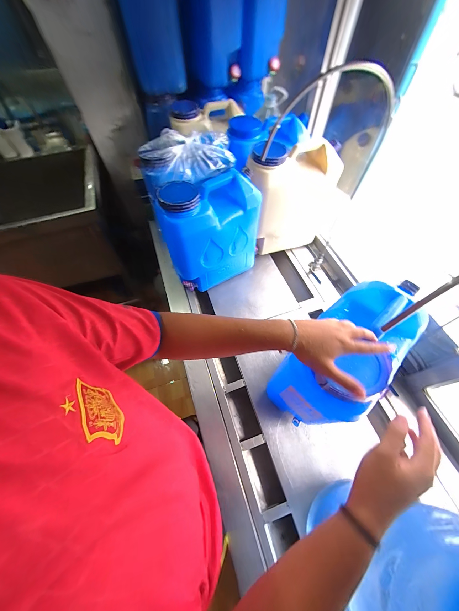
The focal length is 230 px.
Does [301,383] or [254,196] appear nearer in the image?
[301,383]

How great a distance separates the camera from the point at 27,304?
208 mm

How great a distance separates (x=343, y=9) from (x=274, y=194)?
23.14 inches

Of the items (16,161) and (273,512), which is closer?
(273,512)

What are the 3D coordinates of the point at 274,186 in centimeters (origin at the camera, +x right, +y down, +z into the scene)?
(15.7, -41.8, 81.2)

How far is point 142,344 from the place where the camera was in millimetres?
334

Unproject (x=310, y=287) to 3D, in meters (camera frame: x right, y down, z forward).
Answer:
(0.382, -0.085, 1.091)

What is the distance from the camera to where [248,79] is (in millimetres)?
1081

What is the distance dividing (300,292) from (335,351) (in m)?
0.706

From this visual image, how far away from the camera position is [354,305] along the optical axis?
52.9 centimetres

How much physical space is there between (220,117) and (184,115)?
177mm

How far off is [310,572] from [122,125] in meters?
1.595

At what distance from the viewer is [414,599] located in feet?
0.991

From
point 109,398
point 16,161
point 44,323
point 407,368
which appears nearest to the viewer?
point 44,323

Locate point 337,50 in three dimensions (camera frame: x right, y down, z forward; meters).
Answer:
(0.388, -0.913, 0.828)

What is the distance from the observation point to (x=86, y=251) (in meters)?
1.040

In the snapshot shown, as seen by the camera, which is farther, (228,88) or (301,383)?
(228,88)

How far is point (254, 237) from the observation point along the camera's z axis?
0.902m

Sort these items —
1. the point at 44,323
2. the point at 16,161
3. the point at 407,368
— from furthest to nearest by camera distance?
the point at 16,161, the point at 407,368, the point at 44,323

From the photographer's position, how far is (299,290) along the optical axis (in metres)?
1.037

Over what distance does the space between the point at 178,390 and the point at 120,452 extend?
1340 millimetres

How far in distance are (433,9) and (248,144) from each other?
83.1cm

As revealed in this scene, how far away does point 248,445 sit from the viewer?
0.715 metres
